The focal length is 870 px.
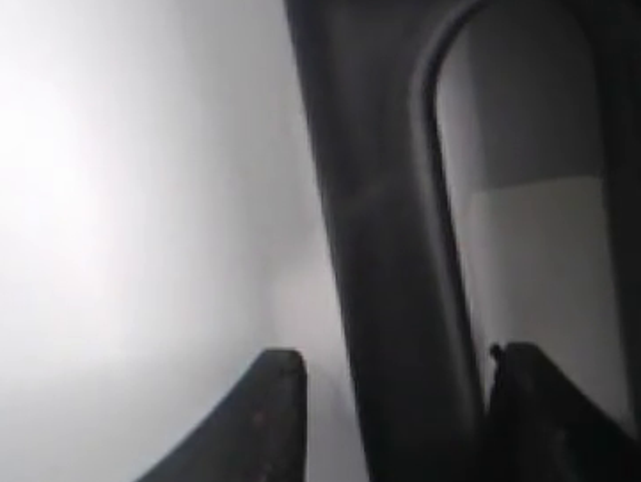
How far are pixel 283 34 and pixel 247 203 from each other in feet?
0.08

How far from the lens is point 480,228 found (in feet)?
0.41

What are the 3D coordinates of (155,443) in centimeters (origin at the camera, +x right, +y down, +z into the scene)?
(-2.5, 3.0, 13.5)

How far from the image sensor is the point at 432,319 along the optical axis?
0.326 feet

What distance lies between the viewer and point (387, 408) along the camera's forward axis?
0.10m

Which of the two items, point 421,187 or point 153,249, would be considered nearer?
point 421,187

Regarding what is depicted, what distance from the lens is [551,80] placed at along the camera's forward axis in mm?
121

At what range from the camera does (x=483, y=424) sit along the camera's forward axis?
0.10 metres

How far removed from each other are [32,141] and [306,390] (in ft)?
0.17

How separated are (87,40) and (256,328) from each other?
4.7 centimetres

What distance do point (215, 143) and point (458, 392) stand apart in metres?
0.05

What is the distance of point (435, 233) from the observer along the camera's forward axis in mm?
97

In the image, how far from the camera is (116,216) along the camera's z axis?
127 mm

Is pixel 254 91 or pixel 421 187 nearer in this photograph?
pixel 421 187

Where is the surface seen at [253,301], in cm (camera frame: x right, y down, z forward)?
(-1.0, 0.9, 13.0)

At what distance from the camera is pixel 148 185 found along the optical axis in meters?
0.13

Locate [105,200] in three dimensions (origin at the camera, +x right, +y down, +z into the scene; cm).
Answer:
(-3.0, -0.6, 12.7)

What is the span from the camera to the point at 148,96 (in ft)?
0.41

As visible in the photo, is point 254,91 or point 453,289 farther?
point 254,91
